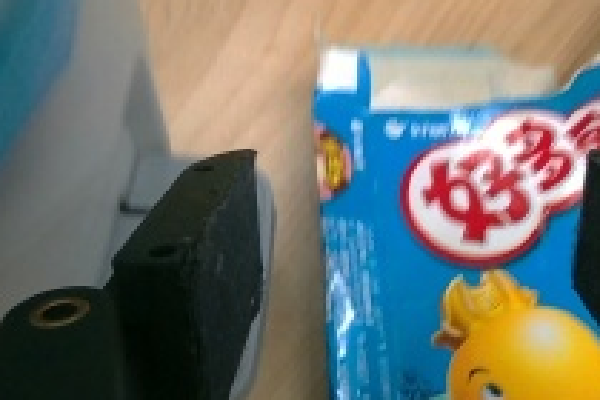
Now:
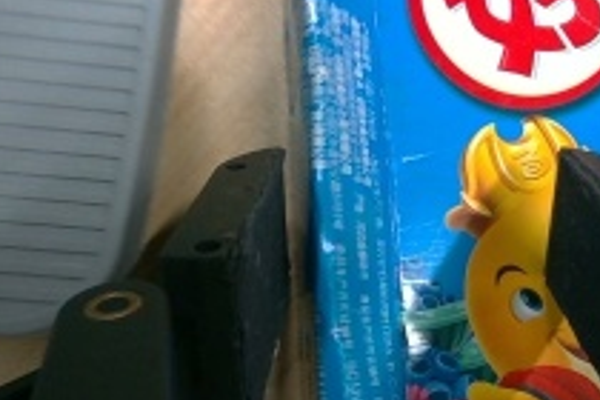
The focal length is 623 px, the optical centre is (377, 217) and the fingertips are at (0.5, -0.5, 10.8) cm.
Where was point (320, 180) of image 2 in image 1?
[330, 328]
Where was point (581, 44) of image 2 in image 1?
[516, 221]
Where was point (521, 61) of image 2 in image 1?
[477, 234]
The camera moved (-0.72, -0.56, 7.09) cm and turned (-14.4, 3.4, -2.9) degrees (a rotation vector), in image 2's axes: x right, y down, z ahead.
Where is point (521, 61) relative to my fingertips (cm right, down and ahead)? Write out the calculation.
Same point in image 1: (477, 234)
Lens distortion: small
Without the rotation = (477, 234) rotated by (14.4, -3.4, 2.9) degrees = (444, 80)
Parallax in x = 444 - 521 = -77 px
Pixels from centre = 444 - 377 = 67 px
Depth = (focal length · move right - pixels from centre · move ahead) / parallax = (623 · (-0.72) - 67 · 7.09) / (-77) = (-448.56 - 475.03) / (-77) = -923.59 / (-77) = 12.0 cm
Right of the camera = (x - centre x) · depth / focal length = (521 - 377) · 12.0 / 623 = 2.8 cm
Down from the camera = (y - centre y) · depth / focal length = (61 - 217) · 12.0 / 623 = -3.0 cm
From the fingertips = (right, down, depth) - fingertips = (2.8, -3.0, 12.0) - (0.5, -0.5, 10.8) = (2.3, -2.5, 1.2) cm
If I closed now, would that point be between the fingertips? no
